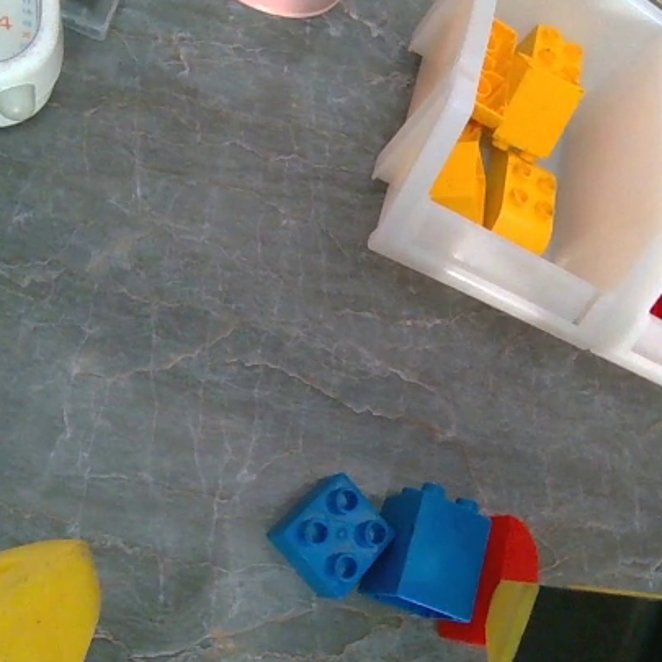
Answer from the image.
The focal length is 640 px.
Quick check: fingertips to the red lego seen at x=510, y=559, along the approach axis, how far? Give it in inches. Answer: Approx. 4.3 in
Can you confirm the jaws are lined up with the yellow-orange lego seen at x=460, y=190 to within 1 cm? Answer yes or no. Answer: No
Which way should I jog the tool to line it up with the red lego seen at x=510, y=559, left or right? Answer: Right
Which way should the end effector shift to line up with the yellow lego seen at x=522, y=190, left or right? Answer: Right
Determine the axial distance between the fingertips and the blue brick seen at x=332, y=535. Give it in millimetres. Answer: Approx. 103 mm
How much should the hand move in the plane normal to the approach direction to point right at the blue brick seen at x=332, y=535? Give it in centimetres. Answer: 2.6 cm to the left, then 9.1 cm down
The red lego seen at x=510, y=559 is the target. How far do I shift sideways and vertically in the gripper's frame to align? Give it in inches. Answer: 1.5 in to the right, then 4.3 in down
